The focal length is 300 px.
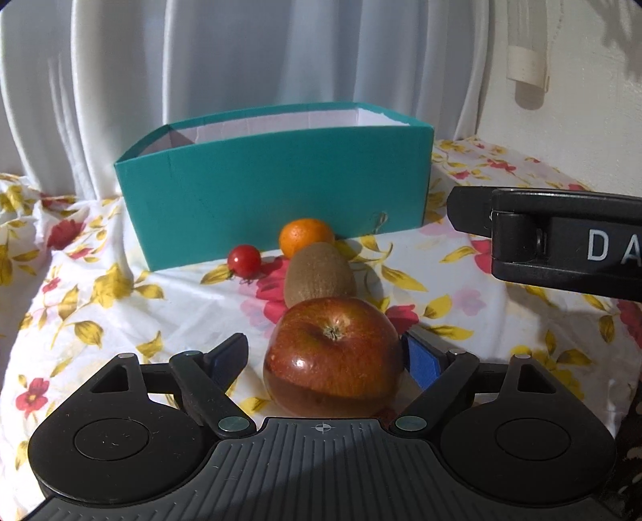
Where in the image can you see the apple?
(332,355)

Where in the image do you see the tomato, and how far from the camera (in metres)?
[244,259], 0.234 metres

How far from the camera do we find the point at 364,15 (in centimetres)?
40.8

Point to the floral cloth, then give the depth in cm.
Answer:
(120, 305), 20.8 cm

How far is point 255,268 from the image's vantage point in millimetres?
239

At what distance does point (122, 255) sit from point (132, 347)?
0.464ft

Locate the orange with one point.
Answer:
(307, 237)

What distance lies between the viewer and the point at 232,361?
116 millimetres

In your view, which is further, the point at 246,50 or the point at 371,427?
the point at 246,50

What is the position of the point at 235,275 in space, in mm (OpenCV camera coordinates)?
(-69, 8, 237)

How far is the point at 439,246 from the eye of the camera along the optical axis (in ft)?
0.904

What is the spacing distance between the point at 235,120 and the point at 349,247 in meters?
0.255

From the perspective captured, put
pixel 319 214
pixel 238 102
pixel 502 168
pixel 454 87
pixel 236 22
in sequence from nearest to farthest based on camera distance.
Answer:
pixel 319 214
pixel 236 22
pixel 238 102
pixel 502 168
pixel 454 87

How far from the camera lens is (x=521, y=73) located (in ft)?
1.364

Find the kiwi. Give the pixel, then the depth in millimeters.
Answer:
[319,275], 188 millimeters

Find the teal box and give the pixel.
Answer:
[273, 188]

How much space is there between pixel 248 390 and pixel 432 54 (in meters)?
0.673

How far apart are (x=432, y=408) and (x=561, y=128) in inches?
27.96

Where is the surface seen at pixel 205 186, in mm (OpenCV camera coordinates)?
(-92, -62, 222)

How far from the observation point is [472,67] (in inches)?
21.71

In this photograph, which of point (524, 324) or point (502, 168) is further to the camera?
point (502, 168)

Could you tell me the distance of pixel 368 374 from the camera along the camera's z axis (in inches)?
4.13

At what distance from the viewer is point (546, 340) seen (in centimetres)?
17.3
